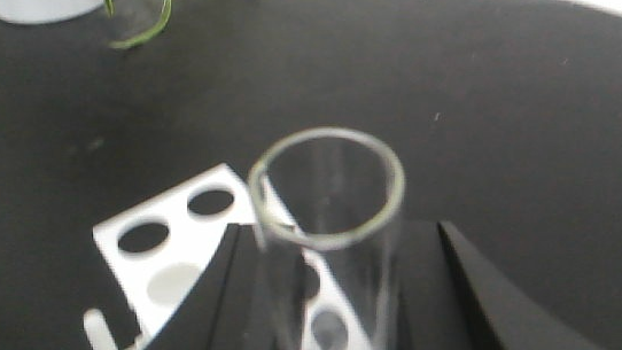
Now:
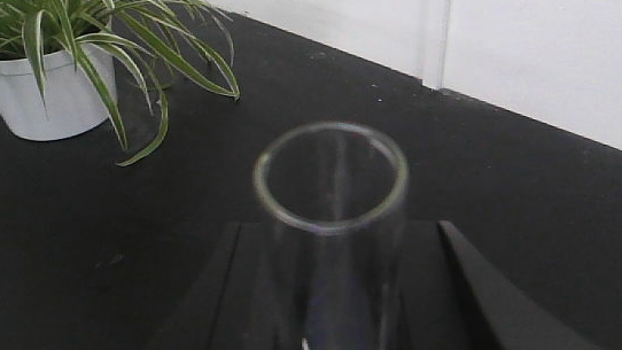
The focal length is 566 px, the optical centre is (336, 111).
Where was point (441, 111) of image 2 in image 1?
[503, 5]
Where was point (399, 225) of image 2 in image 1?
on the gripper
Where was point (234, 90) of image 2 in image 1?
out of view
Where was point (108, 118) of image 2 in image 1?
[105, 3]
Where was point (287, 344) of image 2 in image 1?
on the gripper
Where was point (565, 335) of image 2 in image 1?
on the gripper
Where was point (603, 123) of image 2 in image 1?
out of view
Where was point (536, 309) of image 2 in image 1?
on the gripper
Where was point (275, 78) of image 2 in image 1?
out of view
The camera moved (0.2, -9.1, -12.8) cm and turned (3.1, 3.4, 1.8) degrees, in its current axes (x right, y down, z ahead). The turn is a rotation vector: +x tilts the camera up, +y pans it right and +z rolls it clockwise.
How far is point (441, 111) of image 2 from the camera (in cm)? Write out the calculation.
In image 1: (503, 5)
Lens distortion: small
Corrected for the turn = (503, 5) rotated by (-3.1, -3.4, -1.8) degrees = (463, 33)
Shift in y = 33 - 111 = -78 px
Pixels from centre = 33 - 111 = -78 px
Depth = (focal length * move down - pixels from centre * move ahead) / shift = (566 * (-9.1) - (-78) * (-12.8)) / (-78) = (-5150.6 - 998.4) / (-78) = -6149 / (-78) = 78.8 cm
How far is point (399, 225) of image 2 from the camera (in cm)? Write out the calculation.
In image 1: it moves with the camera, so can't triangulate
Depth ≈ 9.2 cm
